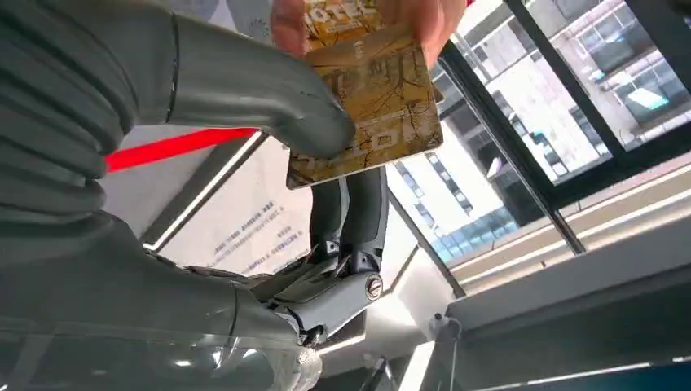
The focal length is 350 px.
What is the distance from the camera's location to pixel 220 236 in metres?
3.598

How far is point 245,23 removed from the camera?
4.198ft

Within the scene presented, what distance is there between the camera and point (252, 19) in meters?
1.261

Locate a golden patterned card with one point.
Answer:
(383, 107)

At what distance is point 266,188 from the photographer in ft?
10.710

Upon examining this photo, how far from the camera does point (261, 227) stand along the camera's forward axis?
3.396 metres

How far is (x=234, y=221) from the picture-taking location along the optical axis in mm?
3485

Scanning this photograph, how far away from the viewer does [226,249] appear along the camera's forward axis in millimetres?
3625
